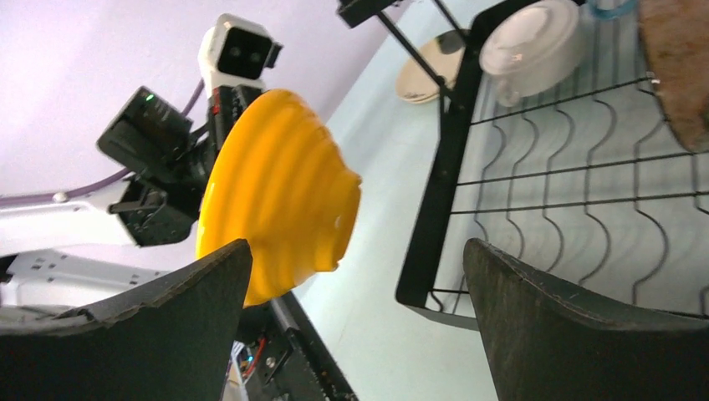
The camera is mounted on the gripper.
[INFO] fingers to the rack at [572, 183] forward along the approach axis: 6 inches
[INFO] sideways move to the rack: 8 inches to the right
